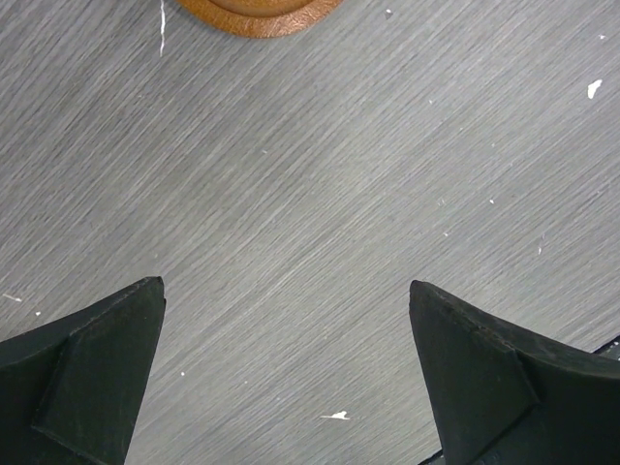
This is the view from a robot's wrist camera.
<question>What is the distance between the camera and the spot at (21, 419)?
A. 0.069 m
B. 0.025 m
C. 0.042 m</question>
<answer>A</answer>
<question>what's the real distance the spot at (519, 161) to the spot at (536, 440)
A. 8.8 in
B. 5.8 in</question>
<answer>A</answer>
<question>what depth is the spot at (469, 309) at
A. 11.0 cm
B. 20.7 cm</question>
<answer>A</answer>
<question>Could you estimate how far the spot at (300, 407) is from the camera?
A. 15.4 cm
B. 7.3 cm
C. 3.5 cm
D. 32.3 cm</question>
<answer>D</answer>
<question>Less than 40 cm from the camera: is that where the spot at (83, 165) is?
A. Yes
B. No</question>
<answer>A</answer>
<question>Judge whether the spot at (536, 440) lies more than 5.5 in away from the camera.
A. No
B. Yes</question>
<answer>A</answer>
